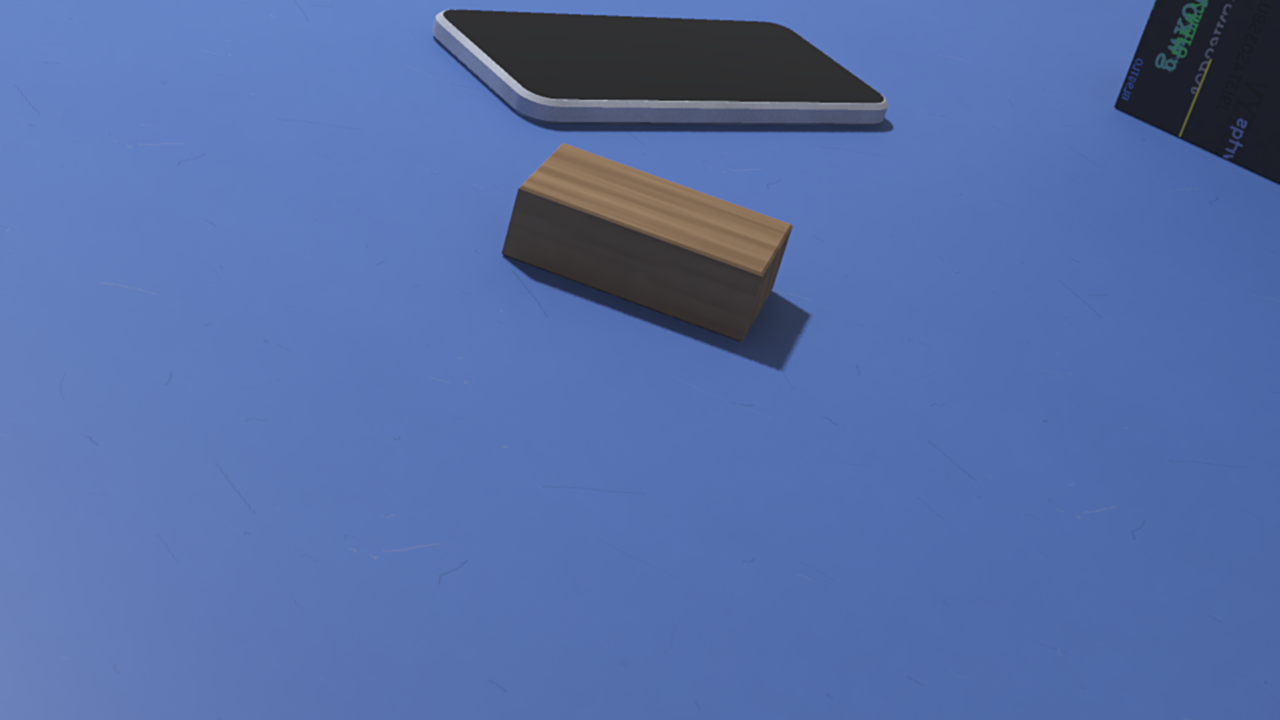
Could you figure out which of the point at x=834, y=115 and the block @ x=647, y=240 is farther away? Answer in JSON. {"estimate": "point at x=834, y=115"}
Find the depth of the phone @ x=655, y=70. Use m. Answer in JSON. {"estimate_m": 0.708}
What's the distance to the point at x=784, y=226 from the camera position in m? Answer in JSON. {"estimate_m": 0.589}
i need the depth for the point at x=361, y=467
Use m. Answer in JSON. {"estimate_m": 0.466}
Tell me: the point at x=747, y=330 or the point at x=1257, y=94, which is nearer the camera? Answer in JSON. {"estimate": "point at x=747, y=330"}
